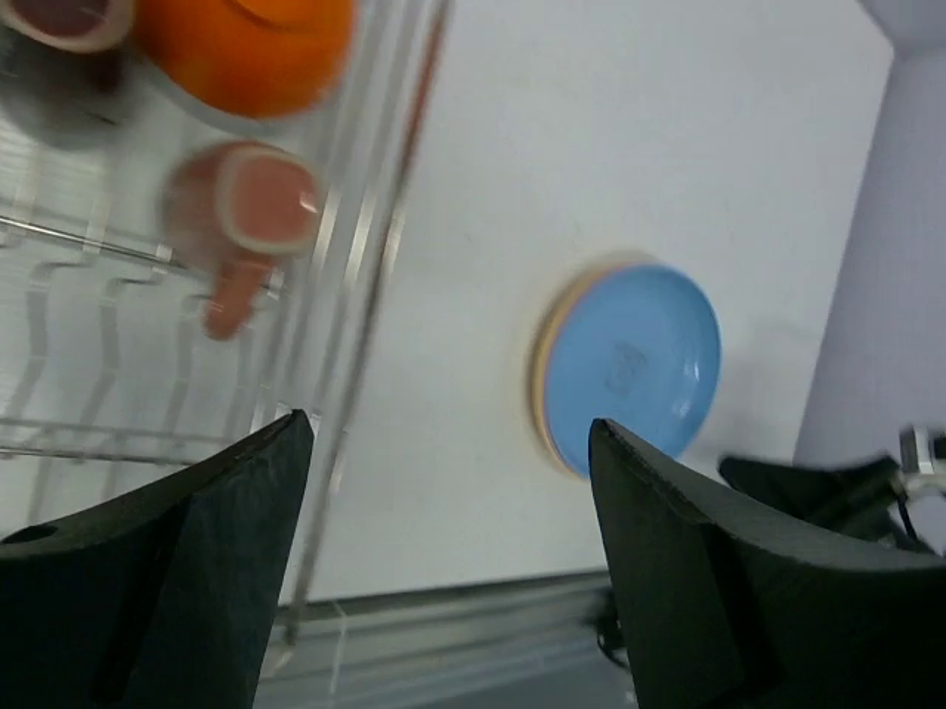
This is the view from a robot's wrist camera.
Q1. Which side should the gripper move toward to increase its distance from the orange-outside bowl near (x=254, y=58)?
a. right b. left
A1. a. right

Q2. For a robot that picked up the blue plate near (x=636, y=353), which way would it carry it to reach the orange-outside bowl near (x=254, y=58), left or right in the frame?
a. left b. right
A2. a. left

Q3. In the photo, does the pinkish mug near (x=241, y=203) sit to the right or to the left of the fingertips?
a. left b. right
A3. a. left

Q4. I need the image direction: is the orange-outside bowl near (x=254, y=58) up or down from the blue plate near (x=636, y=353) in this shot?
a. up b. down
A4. a. up

